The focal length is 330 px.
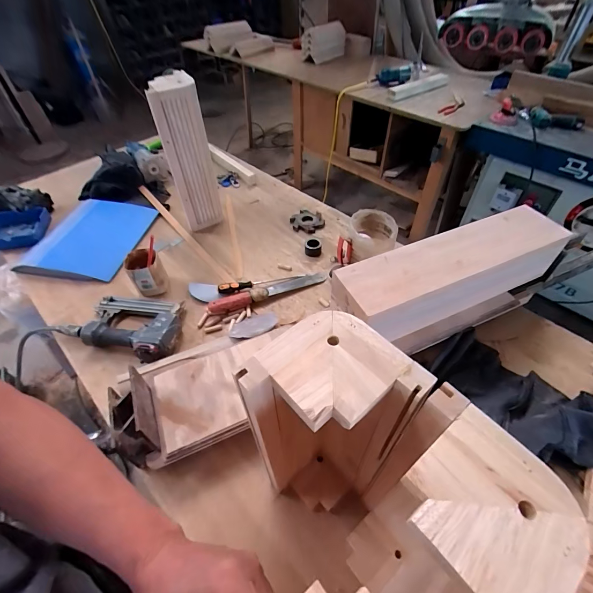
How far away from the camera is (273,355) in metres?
0.279

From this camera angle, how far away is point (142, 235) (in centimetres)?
98.7

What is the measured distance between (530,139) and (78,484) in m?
1.804

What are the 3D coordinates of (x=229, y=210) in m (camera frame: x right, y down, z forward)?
(-0.214, -0.275, 1.060)

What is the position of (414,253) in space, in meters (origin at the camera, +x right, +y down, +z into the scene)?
(0.227, -0.082, 0.630)

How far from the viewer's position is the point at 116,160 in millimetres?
1051

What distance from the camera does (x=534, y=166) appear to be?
1421 mm

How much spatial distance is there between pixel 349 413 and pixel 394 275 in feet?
1.305

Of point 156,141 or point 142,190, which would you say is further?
point 156,141

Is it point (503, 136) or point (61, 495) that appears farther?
point (503, 136)

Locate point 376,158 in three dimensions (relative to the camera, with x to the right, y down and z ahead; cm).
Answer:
(48.3, -83.5, 198.1)

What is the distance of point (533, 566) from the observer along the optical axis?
0.184 metres

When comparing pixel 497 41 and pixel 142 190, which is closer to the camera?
pixel 142 190

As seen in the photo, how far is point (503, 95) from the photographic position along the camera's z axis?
156.4cm

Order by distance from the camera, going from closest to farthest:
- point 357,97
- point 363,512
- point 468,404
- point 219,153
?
point 468,404
point 363,512
point 219,153
point 357,97

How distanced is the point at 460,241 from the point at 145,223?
874 millimetres

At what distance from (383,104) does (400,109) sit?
9.2 centimetres

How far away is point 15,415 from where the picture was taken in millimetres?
307

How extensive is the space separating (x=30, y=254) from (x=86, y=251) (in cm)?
13.8

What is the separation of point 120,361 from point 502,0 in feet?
8.434

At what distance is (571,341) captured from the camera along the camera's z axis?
697 millimetres

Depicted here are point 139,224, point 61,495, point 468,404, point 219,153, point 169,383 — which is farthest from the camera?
point 219,153

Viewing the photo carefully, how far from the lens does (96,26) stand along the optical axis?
2.066 metres
